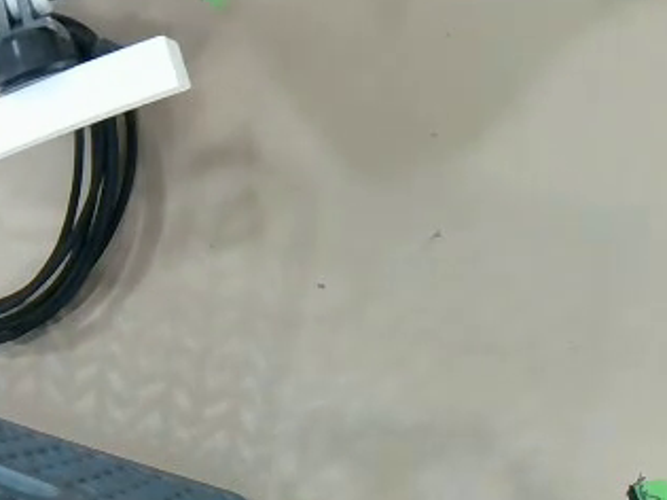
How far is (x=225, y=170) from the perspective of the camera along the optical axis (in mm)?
334

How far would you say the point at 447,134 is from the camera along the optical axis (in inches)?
12.89

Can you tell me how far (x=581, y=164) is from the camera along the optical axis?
321 mm

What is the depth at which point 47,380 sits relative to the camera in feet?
1.089

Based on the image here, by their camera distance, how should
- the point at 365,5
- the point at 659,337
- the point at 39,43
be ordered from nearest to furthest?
the point at 39,43, the point at 659,337, the point at 365,5

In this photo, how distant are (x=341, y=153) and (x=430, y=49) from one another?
6.2cm

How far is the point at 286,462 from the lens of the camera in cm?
31.8

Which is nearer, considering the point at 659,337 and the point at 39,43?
the point at 39,43

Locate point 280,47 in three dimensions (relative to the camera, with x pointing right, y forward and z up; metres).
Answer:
(-0.025, 0.338, 0.091)

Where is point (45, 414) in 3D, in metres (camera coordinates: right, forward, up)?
(-0.133, 0.331, -0.073)

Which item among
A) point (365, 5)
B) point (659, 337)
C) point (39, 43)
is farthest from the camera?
point (365, 5)

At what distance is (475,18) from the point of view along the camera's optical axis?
332 mm

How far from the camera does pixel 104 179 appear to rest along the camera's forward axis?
333 mm

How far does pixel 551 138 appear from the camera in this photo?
323 millimetres

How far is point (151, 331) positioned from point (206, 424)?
0.047m

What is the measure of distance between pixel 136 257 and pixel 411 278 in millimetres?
121

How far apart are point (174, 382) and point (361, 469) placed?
0.291 feet

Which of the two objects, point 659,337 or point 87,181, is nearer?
point 659,337

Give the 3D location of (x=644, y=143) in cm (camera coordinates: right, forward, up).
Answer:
(13.7, 31.9, 4.9)

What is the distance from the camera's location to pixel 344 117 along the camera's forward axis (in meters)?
0.332

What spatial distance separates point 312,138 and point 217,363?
10.5 cm
